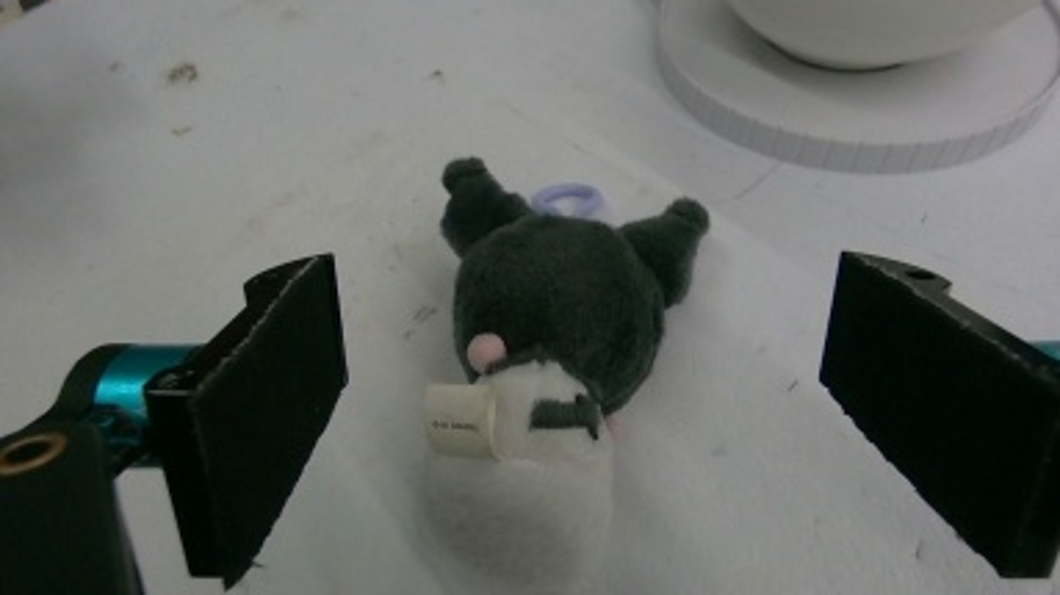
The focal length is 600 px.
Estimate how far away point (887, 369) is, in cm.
8.7
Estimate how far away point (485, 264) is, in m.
0.167
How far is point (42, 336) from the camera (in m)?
0.241
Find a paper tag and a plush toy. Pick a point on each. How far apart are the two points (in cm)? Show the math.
Paper tag: pixel (460, 405), depth ≈ 13.3 cm
Plush toy: pixel (571, 283), depth ≈ 15.9 cm
Offset across the image ≈ 3.7 cm
Depth offset = 15.9 - 13.3 = 2.6 cm
Distance = √(offset across the image² + depth offset²) = √(3.7² + 2.6²) = 4.5 cm
